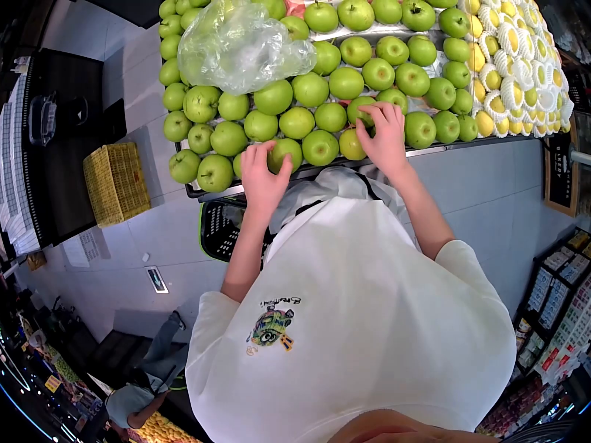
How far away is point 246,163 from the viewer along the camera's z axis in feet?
1.348

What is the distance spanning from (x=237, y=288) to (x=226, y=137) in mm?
313

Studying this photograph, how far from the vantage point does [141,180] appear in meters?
1.467

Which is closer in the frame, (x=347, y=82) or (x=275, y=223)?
(x=347, y=82)

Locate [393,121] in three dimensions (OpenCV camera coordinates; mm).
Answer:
(176, -178, 351)

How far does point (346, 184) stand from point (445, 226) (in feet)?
0.769

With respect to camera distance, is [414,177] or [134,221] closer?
[414,177]

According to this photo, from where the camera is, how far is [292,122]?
0.444 m

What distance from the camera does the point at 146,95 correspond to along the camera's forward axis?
129.5 centimetres

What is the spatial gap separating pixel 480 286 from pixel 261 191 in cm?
40.3

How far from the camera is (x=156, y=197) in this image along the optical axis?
151.5 cm

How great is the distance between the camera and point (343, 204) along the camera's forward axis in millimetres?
403

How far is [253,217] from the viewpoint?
1.383 feet

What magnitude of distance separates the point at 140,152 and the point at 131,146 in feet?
0.337

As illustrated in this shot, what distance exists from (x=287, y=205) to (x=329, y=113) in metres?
0.236

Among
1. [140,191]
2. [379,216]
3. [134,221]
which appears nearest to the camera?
[379,216]

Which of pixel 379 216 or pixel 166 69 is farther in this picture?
pixel 166 69

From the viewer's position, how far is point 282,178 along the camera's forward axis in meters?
0.418

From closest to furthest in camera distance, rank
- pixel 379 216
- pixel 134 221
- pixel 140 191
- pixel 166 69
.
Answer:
pixel 379 216 → pixel 166 69 → pixel 140 191 → pixel 134 221

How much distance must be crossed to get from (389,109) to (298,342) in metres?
0.398

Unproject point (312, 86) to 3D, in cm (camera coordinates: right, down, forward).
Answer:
(3.2, -26.7, 39.3)

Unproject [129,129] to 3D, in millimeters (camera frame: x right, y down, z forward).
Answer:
(-1341, -710, 1349)

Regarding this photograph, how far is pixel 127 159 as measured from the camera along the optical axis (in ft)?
4.329
